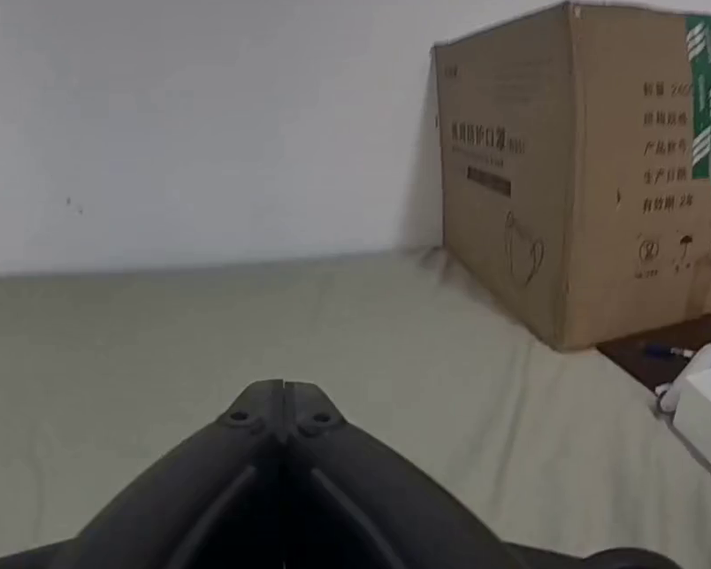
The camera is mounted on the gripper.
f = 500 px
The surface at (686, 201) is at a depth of 68 cm.
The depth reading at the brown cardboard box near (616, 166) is 65 cm.
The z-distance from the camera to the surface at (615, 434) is 54 cm.
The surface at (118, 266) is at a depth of 119 cm.
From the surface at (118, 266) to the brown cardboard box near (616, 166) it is 112 cm.
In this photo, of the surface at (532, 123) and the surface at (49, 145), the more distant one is the surface at (49, 145).
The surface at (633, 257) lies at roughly 70 cm from the camera.
